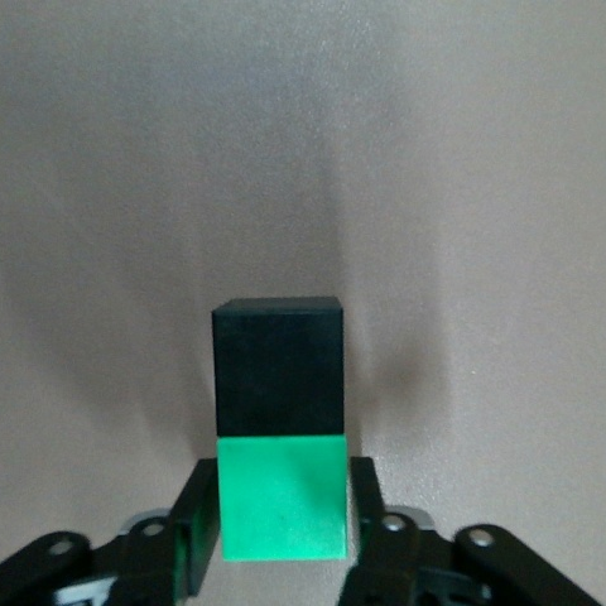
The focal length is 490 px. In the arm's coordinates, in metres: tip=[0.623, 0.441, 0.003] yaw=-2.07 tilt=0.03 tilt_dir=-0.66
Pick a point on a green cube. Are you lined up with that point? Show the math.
Green cube: pixel (284, 494)
Going straight down, the gripper lands at: (285, 482)
Error right in the picture ≈ 0.001 m
Error up in the picture ≈ 0.012 m (measured in the arm's xy plane; from this camera angle, the point appears below the landing spot)
Picture right, in the arm's axes = (cos(yaw), sin(yaw)) = (cos(-2.07), sin(-2.07)) = (-0.479, -0.878)
Picture up, in the arm's axes = (-sin(yaw), cos(yaw)) = (0.878, -0.479)
Move = error right × picture right + error up × picture up = 0.001 × (-0.479, -0.878) + 0.012 × (0.878, -0.479) = (0.010, -0.007) m
Goal = tip + move = (0.623, 0.441) + (0.010, -0.007) = (0.633, 0.434) m
Distance to move = √(0.010² + (-0.007)²) = 0.012 m
Lined up (within 0.02 m)? 0.012 < 0.02, so yes
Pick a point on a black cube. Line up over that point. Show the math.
Black cube: pixel (279, 365)
Going straight down, the gripper lands at: (285, 482)
Error right in the picture ≈ 0.001 m
Error up in the picture ≈ 0.047 m
Picture right, in the arm's axes = (cos(yaw), sin(yaw)) = (cos(-2.07), sin(-2.07)) = (-0.479, -0.878)
Picture up, in the arm's axes = (-sin(yaw), cos(yaw)) = (0.878, -0.479)
Move = error right × picture right + error up × picture up = 0.001 × (-0.479, -0.878) + 0.047 × (0.878, -0.479) = (0.041, -0.023) m
Goal = tip + move = (0.623, 0.441) + (0.041, -0.023) = (0.664, 0.418) m
Distance to move = √(0.041² + (-0.023)²) = 0.047 m
Lined up before the move (within 0.02 m)? 0.047 ≥ 0.02, so no
